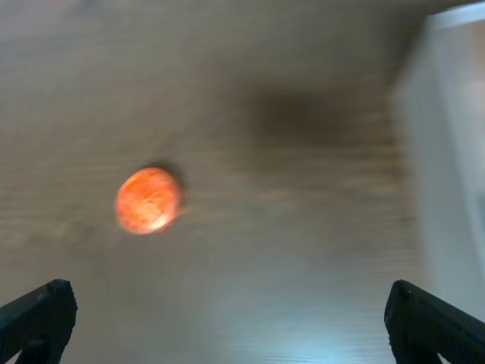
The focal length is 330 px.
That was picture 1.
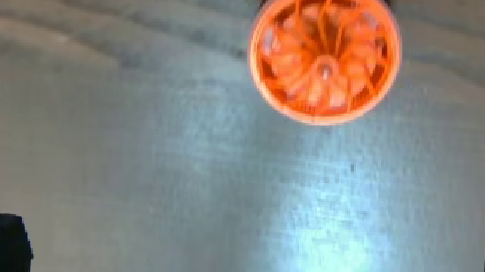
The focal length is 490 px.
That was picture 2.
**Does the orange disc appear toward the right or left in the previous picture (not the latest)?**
Left.

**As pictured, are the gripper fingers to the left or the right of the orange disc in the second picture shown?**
Left.

